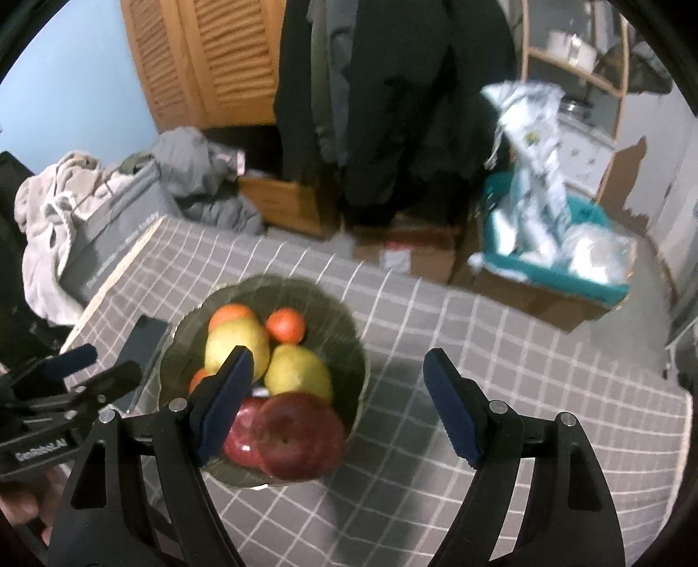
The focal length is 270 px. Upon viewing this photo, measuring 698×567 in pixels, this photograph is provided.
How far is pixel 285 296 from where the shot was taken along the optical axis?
0.351m

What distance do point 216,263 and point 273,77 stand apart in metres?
0.487

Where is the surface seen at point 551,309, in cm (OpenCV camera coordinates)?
(43.3, 5.4, 41.7)

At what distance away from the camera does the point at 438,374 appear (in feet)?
0.320

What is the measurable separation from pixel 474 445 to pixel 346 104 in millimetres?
521

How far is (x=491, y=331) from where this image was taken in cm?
27.8

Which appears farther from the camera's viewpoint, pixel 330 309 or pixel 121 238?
pixel 121 238

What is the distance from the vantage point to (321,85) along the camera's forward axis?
1.363 ft

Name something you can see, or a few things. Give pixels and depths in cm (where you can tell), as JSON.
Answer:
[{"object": "dark glass bowl", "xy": [345, 322]}, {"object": "teal bin", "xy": [562, 261], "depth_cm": 38.5}, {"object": "wooden box", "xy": [284, 204], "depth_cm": 86.1}, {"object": "dark phone", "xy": [142, 344], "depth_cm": 32.7}, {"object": "yellow pear", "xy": [235, 333], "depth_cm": 22.5}]

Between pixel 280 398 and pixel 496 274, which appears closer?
pixel 280 398

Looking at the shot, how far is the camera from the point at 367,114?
0.395 m

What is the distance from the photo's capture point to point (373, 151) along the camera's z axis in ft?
1.474

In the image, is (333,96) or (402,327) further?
(333,96)

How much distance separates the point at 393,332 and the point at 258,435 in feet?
0.633

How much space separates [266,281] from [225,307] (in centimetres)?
6.3

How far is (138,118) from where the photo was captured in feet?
2.407

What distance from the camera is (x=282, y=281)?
333 millimetres

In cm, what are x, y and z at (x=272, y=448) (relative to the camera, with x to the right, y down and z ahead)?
(-4.5, 11.5, 15.8)
